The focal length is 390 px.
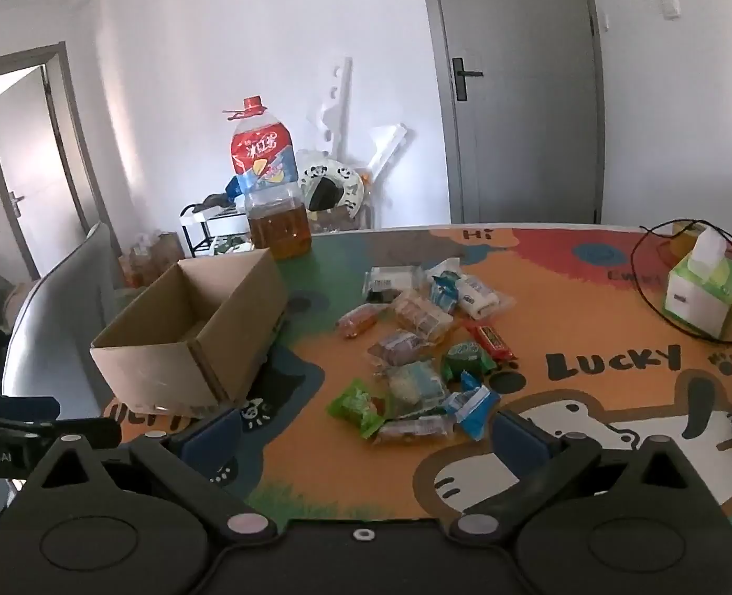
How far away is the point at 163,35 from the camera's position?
1804 mm

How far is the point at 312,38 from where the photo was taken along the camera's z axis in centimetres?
172.7

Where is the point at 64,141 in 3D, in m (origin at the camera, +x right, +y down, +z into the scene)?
(-2.160, -1.164, 2.040)

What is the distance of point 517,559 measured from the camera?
0.145 ft

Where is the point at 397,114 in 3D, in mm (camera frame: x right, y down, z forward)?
(161, -948, 1876)

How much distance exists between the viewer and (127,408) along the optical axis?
0.40 meters

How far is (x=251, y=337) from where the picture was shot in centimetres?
39.6

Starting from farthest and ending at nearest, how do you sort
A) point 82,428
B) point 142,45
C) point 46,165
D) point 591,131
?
point 46,165
point 142,45
point 591,131
point 82,428

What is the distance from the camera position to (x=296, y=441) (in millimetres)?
334

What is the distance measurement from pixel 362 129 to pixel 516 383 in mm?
1879

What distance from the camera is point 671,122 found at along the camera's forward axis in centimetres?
95.5

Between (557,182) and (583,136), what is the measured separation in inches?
11.88

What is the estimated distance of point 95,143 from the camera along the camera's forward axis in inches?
85.46

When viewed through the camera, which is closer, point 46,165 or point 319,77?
point 319,77

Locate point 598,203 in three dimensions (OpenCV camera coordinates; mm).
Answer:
(1271, -533, 1845)

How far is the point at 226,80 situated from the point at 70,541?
7.920ft

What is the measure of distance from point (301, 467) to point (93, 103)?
3001 mm

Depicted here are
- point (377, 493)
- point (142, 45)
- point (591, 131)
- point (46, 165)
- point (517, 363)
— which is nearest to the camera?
point (377, 493)

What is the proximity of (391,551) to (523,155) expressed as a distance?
2116 millimetres

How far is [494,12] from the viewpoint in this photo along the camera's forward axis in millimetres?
1478

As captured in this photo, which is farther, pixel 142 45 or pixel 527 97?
pixel 142 45

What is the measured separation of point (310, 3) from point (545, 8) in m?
1.19

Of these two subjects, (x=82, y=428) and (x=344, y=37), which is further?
(x=344, y=37)
